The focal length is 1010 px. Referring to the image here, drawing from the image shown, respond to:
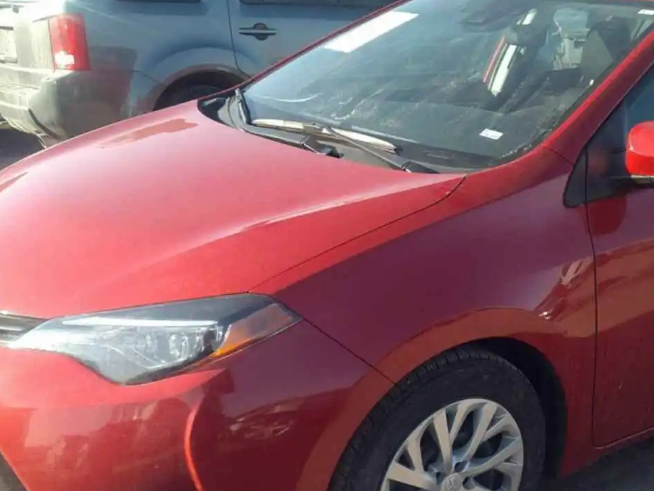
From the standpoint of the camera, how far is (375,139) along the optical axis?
308 cm

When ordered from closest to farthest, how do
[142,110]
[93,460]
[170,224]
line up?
[93,460] → [170,224] → [142,110]

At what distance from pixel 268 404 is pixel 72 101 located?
4822mm

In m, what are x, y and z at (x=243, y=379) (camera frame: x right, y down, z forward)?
(-0.18, 0.29, 2.21)

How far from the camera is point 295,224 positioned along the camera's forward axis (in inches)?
99.3

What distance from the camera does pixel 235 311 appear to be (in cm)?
227

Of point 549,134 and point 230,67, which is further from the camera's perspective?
point 230,67

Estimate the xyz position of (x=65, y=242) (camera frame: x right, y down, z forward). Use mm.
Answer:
(-657, -3, 2642)

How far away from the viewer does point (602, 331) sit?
2.75 meters

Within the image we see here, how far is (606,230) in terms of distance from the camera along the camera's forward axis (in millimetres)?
2741

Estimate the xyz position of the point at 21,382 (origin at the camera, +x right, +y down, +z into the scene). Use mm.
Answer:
(-671, 306, 2288)

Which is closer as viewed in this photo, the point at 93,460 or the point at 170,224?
the point at 93,460

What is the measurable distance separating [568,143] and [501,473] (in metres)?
0.93

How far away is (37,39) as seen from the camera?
22.5 ft

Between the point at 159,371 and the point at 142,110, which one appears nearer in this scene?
the point at 159,371

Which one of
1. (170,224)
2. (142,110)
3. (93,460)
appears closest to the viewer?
(93,460)

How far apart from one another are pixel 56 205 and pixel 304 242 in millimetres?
829

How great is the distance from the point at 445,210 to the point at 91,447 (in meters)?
1.02

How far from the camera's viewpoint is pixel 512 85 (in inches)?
123

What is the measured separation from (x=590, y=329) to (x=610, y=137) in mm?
549

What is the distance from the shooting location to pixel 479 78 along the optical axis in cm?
324

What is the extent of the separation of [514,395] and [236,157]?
109cm

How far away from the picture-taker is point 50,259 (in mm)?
2580
